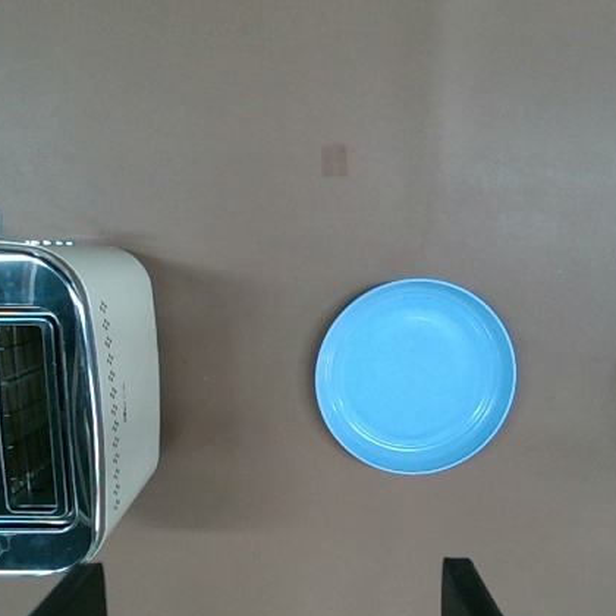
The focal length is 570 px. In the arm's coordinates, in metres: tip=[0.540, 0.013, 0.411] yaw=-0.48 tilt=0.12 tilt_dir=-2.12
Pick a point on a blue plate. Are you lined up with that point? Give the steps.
Blue plate: at (415, 374)
Going straight down, the gripper lands at: (307, 336)
Offset right in the image ≈ 0.110 m
Offset up in the image ≈ -0.040 m
Image right, in the arm's axes = (cos(yaw), sin(yaw)) = (cos(-0.48), sin(-0.48)) = (0.887, -0.462)
Image up, in the arm's axes = (-sin(yaw), cos(yaw)) = (0.462, 0.887)
Move = offset right · image right + offset up · image up = 0.110 · (0.887, -0.462) + (-0.040) · (0.462, 0.887) = (0.079, -0.086) m
Goal = tip + move = (0.540, 0.013) + (0.079, -0.086) = (0.619, -0.073) m
Length of the move = √(0.079² + (-0.086)²) = 0.117 m
Lined up (within 0.02 m)? 0.117 ≥ 0.02, so no
